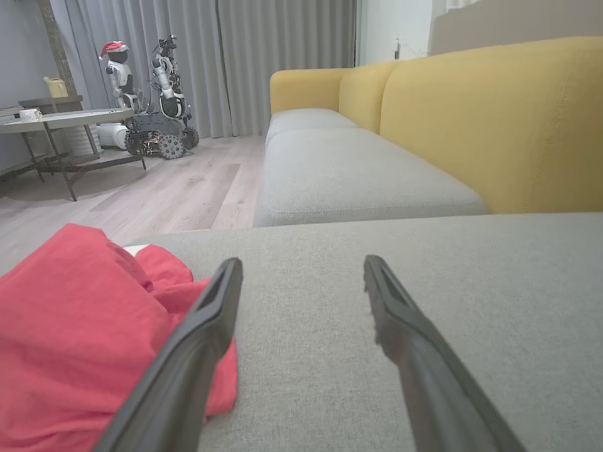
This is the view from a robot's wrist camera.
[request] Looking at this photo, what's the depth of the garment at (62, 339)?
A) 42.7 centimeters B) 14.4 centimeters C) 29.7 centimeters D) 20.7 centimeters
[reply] D) 20.7 centimeters
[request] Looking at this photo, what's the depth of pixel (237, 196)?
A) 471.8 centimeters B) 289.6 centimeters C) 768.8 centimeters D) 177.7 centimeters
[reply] D) 177.7 centimeters
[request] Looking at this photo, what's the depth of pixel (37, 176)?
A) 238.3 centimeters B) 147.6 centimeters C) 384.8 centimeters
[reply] A) 238.3 centimeters
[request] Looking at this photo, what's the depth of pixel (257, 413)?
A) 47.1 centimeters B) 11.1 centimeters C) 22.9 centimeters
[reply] C) 22.9 centimeters
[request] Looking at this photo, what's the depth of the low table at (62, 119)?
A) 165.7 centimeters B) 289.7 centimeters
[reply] A) 165.7 centimeters
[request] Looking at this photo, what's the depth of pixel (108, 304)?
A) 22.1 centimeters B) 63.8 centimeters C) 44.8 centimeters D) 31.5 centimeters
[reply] A) 22.1 centimeters
